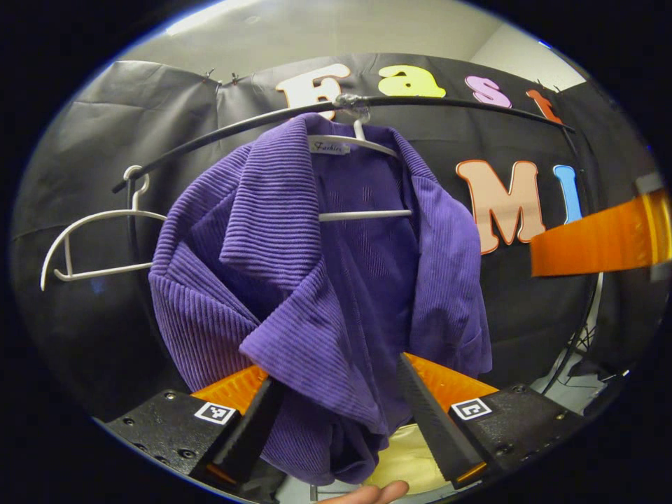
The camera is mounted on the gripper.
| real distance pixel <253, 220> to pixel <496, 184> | 25.1 in |
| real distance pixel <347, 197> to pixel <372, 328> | 6.5 in |
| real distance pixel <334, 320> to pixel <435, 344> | 8.0 in |
